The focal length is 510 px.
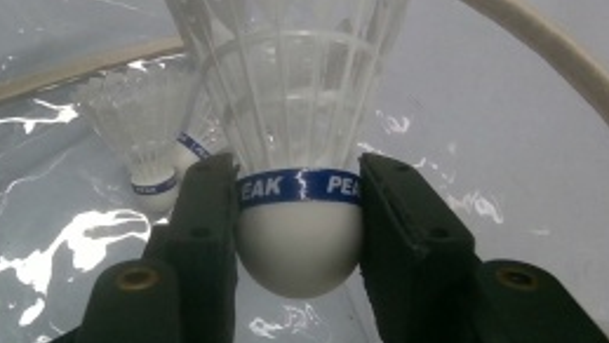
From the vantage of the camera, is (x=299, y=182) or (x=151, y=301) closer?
(x=151, y=301)

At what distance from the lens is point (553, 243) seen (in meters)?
0.406

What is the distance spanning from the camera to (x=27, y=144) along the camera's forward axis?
0.285m

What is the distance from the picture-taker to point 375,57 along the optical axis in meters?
0.099

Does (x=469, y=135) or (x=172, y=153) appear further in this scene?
(x=469, y=135)

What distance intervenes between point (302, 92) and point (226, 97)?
0.049 feet

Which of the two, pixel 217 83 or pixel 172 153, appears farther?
pixel 172 153

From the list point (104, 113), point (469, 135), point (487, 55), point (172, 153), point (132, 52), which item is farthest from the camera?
point (487, 55)

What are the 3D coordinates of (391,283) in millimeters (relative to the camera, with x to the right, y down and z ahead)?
(14, 18, 85)

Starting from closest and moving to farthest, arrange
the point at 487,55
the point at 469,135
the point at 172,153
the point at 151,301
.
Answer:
the point at 151,301, the point at 172,153, the point at 469,135, the point at 487,55

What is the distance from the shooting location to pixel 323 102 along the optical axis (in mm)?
96

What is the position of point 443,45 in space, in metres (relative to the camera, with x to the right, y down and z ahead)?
(0.110, -0.101, 0.423)

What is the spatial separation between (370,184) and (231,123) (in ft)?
0.096

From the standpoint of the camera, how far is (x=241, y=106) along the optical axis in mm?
96

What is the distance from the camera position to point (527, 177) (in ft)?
1.365

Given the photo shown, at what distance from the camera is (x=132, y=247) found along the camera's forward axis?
291mm

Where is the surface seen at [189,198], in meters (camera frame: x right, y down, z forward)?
(-0.020, 0.005, 0.088)

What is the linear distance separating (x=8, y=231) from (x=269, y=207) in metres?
0.239

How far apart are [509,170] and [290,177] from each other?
0.354 meters

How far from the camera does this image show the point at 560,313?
0.068 metres

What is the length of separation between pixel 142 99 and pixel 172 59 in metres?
0.086

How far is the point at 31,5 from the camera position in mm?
305
